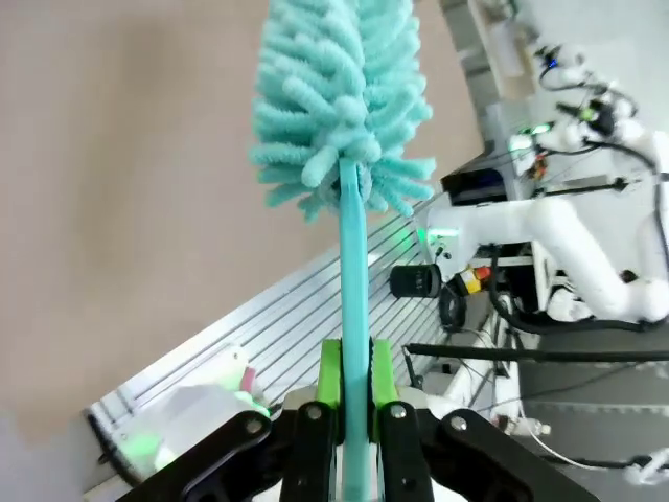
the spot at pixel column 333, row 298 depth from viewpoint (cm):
74.4
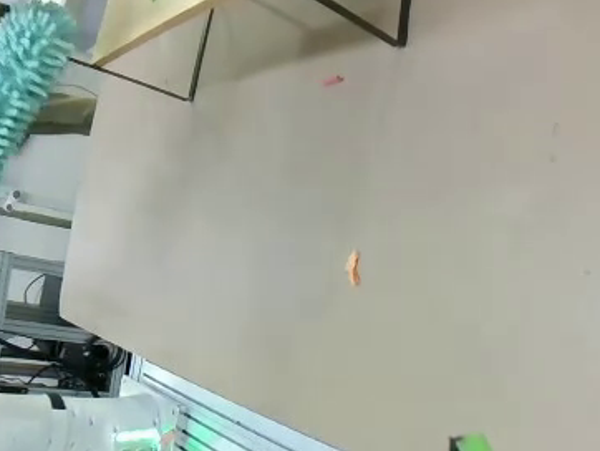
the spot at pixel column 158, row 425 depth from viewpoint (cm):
98.9
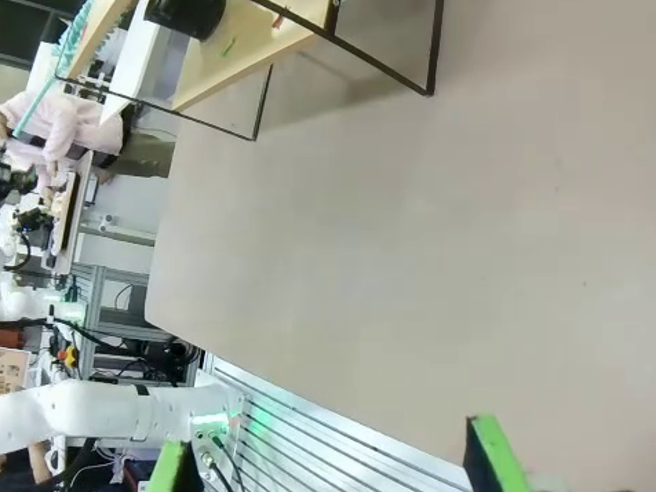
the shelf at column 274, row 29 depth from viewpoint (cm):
51.7
